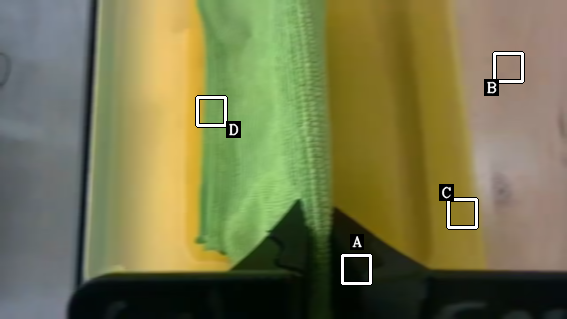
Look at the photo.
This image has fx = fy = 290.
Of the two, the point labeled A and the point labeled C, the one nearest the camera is the point labeled A.
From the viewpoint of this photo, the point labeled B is 0.145 m away.
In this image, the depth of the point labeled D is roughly 0.197 m.
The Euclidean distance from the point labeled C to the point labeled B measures 0.078 m.
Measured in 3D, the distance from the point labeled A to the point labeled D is 0.162 m.
